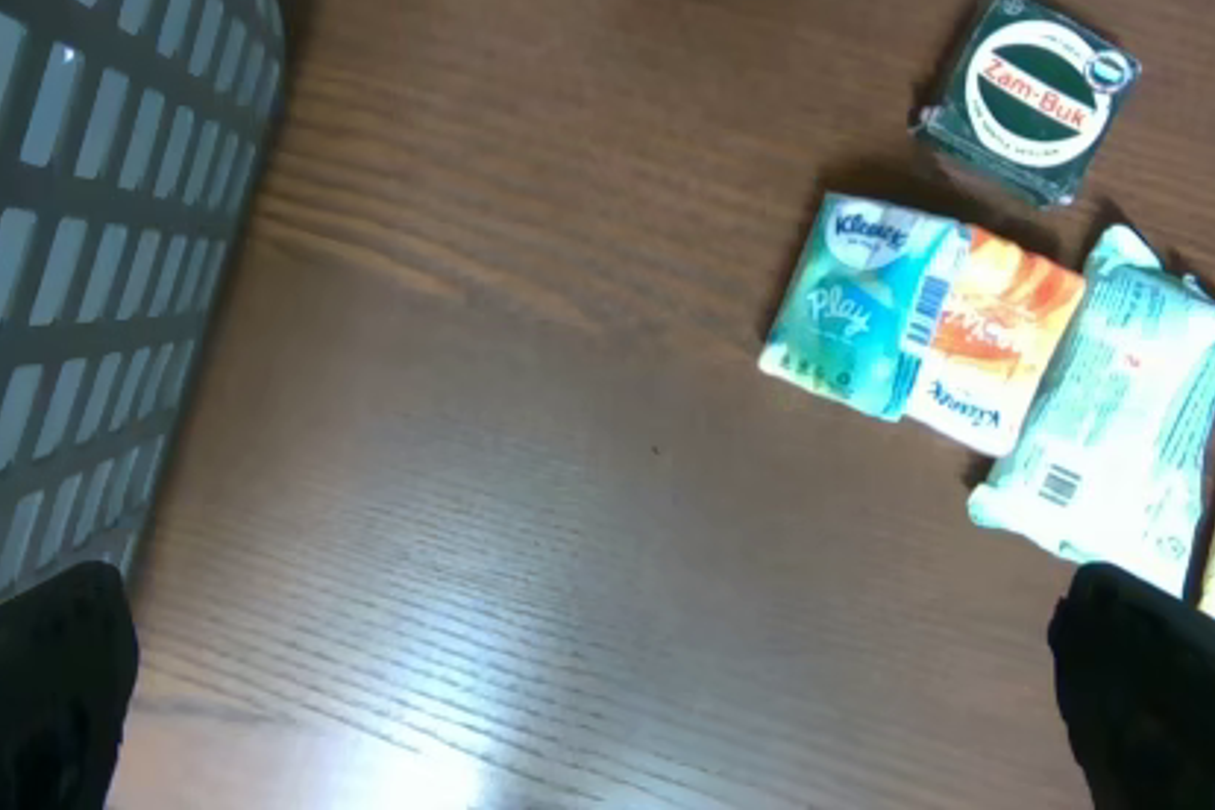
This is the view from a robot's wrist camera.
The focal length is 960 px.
(1) The small green packet seen at (1037, 86) less wide than 8.7 centimetres?
A) Yes B) No
Solution: A) Yes
(2) How far does the small green packet seen at (1037, 86) lie from the point of view of this shot?
A) 70 centimetres B) 36 centimetres
Solution: B) 36 centimetres
